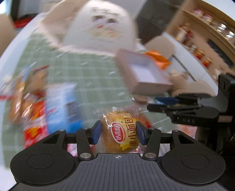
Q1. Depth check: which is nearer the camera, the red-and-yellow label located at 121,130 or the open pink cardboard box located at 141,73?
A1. red-and-yellow label

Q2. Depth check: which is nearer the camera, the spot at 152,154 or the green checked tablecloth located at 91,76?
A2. spot at 152,154

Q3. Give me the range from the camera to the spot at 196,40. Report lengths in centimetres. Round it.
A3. 108

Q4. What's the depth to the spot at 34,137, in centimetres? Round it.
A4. 16

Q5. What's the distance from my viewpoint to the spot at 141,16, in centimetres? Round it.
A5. 160

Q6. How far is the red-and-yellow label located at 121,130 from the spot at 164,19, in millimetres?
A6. 1793

